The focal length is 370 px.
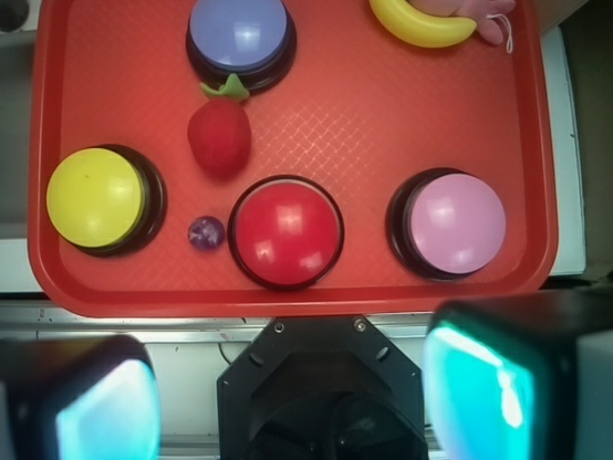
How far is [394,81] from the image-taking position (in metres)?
0.294

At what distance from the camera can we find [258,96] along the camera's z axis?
28.6 cm

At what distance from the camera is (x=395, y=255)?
0.287m

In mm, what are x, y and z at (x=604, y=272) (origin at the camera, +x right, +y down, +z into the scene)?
(249, 36, 293)

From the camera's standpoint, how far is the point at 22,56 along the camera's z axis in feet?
0.915

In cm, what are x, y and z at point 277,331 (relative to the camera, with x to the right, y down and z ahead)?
(-2.2, 7.5, 27.1)

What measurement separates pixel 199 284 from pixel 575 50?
375 millimetres

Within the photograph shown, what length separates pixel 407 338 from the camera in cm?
29.1

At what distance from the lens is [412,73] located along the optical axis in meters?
0.296

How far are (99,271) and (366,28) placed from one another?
29.0 centimetres

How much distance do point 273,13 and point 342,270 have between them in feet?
0.655

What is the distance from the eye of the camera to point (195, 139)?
0.250 m

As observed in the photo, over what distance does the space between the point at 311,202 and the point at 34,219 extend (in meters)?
0.206

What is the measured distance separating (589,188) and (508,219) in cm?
8.2

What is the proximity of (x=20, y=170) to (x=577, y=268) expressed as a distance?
0.472 meters

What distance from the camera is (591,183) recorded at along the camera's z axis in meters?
0.299

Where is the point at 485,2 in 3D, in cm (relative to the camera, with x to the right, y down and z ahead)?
(13.8, -17.4, 26.8)

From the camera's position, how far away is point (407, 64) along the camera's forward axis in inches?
11.65
